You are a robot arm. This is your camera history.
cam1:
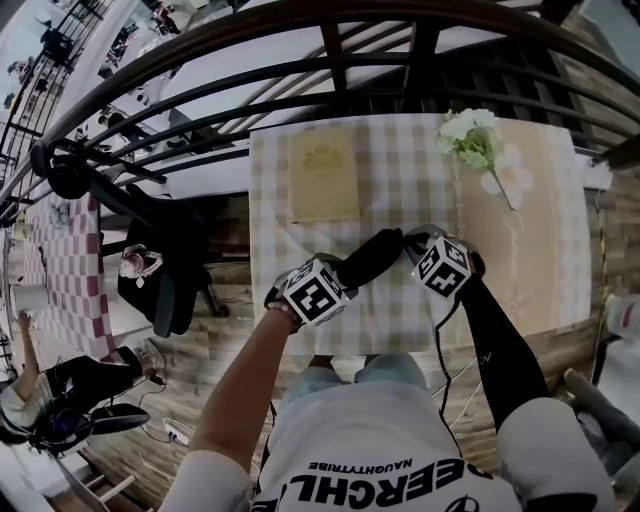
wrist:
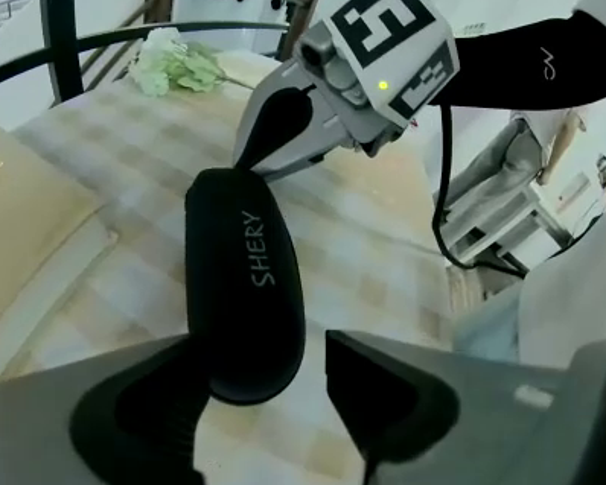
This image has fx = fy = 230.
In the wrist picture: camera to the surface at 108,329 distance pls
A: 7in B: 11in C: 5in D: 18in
C

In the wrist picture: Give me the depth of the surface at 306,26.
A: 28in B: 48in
B

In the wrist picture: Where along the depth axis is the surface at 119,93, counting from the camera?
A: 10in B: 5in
A

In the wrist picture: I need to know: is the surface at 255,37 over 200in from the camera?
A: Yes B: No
B

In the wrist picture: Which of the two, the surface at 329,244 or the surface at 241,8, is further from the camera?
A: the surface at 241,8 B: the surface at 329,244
A

